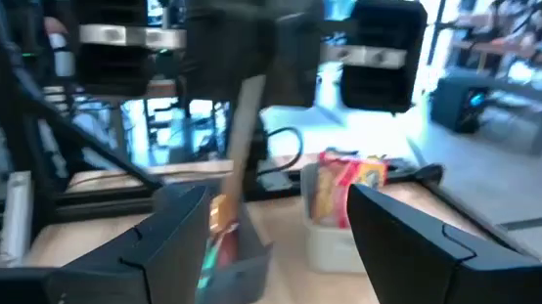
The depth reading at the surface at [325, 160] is 52.7 centimetres.
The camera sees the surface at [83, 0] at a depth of 15.6 centimetres.
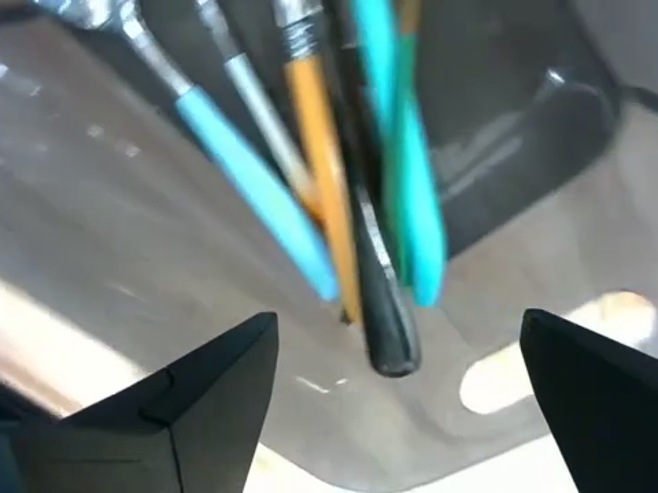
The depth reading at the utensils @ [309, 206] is 15.8 centimetres.
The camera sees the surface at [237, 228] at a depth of 18.4 centimetres.
